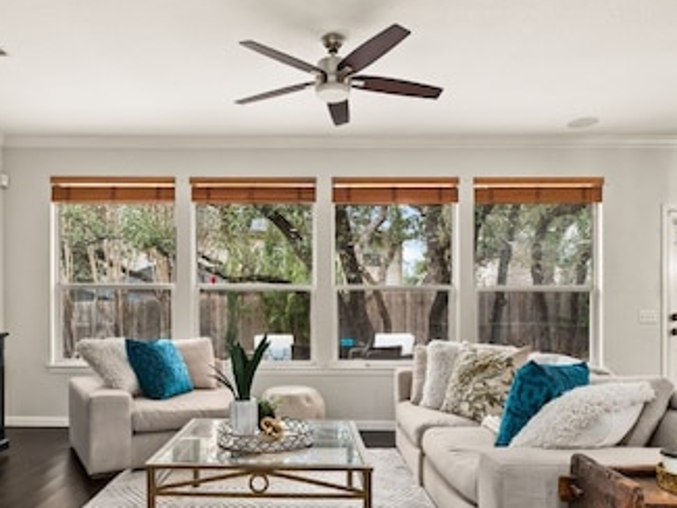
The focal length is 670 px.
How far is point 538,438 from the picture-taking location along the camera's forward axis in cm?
259

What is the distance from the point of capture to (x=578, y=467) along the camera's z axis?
2.21 metres

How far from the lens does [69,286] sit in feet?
19.1

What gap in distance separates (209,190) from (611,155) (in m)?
3.53

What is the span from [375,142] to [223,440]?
353cm

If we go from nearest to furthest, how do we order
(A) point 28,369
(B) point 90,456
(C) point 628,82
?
(B) point 90,456
(C) point 628,82
(A) point 28,369

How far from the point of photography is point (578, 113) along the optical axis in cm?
542

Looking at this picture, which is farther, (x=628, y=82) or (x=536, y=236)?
(x=536, y=236)

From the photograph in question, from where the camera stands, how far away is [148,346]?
465 cm

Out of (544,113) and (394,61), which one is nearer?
(394,61)

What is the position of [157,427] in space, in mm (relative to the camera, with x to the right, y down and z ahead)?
(-1173, 1124, 4163)

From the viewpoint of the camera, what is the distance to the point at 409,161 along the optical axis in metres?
6.04

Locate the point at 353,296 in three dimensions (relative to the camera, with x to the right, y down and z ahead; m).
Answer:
(0.12, 0.39, 6.00)

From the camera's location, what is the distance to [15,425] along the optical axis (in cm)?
559

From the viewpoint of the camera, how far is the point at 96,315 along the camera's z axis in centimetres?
585

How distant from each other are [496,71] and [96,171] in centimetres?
345

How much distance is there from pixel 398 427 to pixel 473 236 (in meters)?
2.21

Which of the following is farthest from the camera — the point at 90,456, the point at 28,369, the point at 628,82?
the point at 28,369

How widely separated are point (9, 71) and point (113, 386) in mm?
2147

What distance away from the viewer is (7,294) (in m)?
5.75

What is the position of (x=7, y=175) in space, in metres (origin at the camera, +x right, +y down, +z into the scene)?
(-2.92, -0.68, 5.79)

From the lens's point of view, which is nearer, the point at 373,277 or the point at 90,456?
the point at 90,456

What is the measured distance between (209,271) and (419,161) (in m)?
2.09
